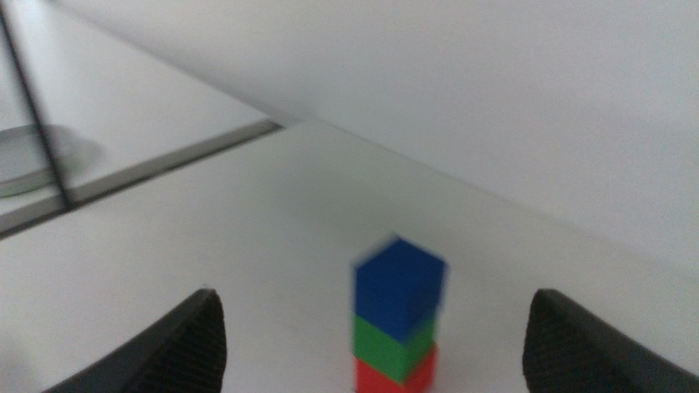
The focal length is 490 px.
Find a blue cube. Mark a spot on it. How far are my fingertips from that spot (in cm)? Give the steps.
Where the fingertips would meet: pixel (377, 327), depth ~ 11.9 cm
Blue cube: pixel (398, 286), depth ~ 32.9 cm
Forward = object depth - fingertip depth = 32.9 - 11.9 = 21.0 cm
Right of the fingertips ~ 2.6 cm
Down from the fingertips ~ 2.9 cm
Distance = sqrt(forward**2 + right**2 + down**2) = sqrt(21.0**2 + 2.6**2 + 2.9**2) = 21.4 cm
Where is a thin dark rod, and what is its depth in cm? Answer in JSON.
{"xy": [32, 106], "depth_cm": 58.5}
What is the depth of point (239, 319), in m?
0.50
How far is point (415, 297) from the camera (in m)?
0.33
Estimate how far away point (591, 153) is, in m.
0.56
